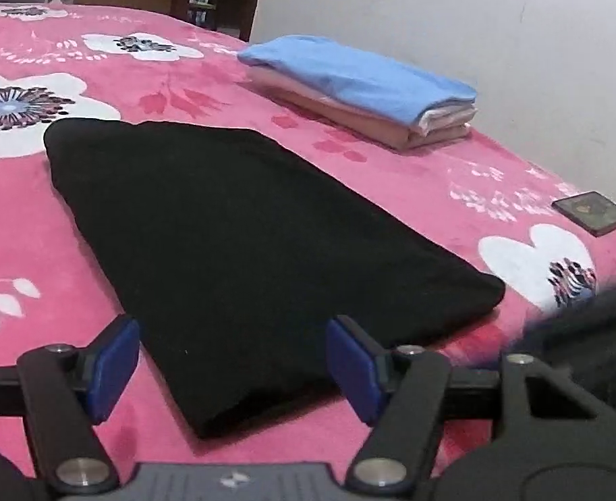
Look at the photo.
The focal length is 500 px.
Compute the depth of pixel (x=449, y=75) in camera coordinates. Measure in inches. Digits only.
60.5
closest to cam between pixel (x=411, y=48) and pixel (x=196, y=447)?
pixel (x=196, y=447)
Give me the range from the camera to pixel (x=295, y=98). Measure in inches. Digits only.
27.0
